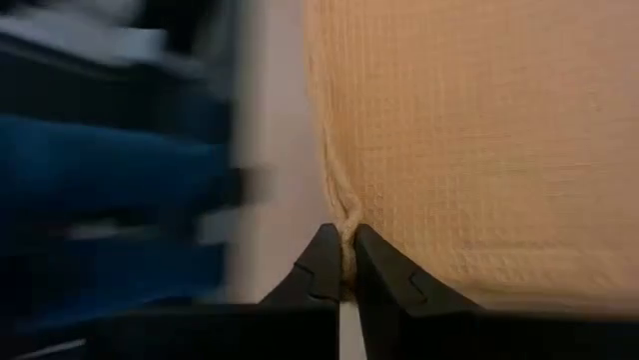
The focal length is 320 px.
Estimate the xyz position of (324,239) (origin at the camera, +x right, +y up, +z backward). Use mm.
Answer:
(1, -16, -91)

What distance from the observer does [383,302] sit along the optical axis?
6.9cm

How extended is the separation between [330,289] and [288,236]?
0.433ft

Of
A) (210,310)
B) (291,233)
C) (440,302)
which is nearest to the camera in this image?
(210,310)

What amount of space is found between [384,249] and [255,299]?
0.478 ft

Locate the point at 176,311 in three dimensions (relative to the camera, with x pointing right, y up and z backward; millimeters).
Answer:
(-16, -14, -35)

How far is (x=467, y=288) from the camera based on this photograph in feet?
0.420

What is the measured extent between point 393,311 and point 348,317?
0.099m

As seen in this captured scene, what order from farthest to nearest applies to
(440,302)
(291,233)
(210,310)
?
(291,233) > (440,302) > (210,310)

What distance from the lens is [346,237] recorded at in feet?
0.308

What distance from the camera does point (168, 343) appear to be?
0.117 ft

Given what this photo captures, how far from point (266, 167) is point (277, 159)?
0.011m

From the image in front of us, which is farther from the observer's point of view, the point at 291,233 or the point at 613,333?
the point at 291,233

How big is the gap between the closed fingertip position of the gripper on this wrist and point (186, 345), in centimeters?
7.8

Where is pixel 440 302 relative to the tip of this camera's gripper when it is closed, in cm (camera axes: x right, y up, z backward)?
(1.1, -0.3, 5.0)

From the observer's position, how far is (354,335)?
0.150m

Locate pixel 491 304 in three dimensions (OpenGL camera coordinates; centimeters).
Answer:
(6.6, -4.7, -12.4)

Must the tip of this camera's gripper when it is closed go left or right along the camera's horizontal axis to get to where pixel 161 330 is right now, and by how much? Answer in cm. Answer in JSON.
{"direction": "left", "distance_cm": 2.8}

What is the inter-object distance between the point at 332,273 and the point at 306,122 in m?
0.136

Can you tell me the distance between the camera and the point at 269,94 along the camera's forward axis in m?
0.221

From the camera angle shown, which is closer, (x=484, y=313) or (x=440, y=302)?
(x=484, y=313)

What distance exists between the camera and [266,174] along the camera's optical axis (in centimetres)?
21.4

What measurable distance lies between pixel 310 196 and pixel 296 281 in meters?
0.119

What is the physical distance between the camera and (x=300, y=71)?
203 mm

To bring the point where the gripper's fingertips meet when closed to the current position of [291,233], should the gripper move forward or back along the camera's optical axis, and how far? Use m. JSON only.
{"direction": "forward", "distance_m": 0.083}

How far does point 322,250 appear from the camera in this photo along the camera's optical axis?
0.083m
